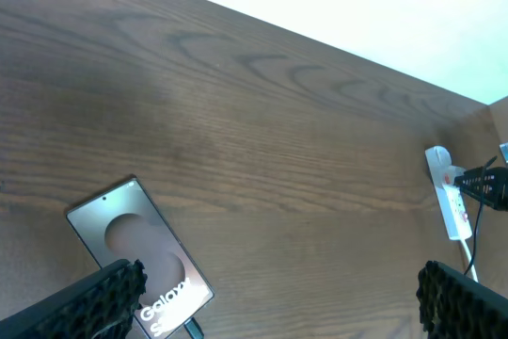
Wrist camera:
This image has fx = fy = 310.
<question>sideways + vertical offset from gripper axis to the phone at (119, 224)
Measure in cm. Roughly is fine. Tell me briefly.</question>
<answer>Go 17 centimeters left and 12 centimeters down.</answer>
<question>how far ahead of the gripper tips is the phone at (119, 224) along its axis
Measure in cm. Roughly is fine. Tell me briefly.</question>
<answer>About 19 centimeters.</answer>
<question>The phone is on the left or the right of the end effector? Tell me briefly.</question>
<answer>Left!</answer>
